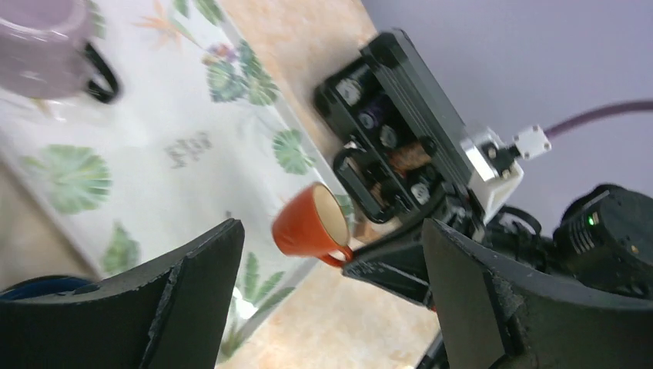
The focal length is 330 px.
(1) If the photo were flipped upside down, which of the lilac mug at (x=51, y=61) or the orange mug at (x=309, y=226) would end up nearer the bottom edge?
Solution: The lilac mug.
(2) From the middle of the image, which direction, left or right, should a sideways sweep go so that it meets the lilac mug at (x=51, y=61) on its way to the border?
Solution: Left.
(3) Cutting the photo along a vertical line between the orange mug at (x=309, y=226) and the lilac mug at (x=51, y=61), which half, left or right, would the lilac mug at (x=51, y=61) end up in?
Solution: Left.
